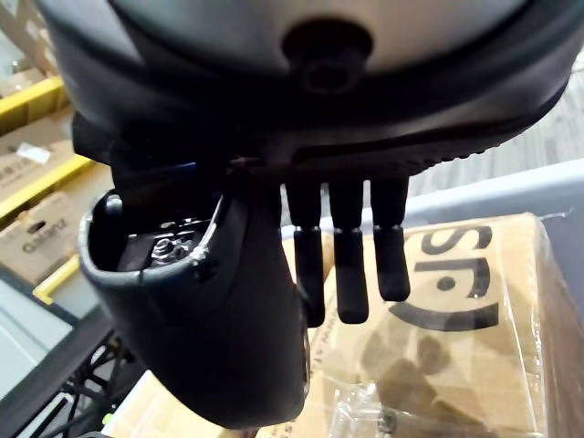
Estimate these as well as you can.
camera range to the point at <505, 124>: 6 cm.
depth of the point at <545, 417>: 10 cm.
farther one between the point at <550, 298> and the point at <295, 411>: The point at <550, 298>.
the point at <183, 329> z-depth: 5 cm.
